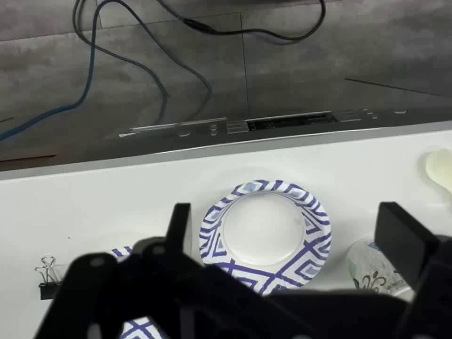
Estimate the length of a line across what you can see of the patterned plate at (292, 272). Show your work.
Real size: about 14.7 cm
Opposite edges: (215, 204), (323, 264)
Size in pixels = sqrt((323 - 215)^2 + (264 - 204)^2) = 124 px
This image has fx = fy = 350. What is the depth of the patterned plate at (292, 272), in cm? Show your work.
Depth = focal length * real size / size in pixels = 350 * 14.7 / 124 = 41.5 cm
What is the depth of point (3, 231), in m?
0.423
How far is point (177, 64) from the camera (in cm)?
117.7
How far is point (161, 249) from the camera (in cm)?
11.5
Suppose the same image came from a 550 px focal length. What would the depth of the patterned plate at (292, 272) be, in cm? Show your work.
Depth = focal length * real size / size in pixels = 550 * 14.7 / 124 = 65.2 cm
